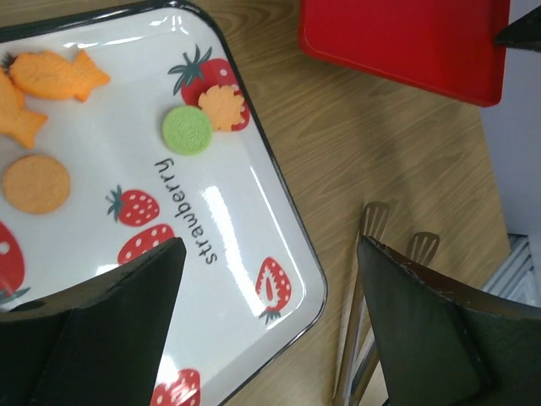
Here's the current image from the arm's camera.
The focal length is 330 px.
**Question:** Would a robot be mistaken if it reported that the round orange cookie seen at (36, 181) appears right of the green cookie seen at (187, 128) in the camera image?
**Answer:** yes

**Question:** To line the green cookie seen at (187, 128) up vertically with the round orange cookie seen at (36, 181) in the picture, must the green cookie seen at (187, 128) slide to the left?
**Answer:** yes

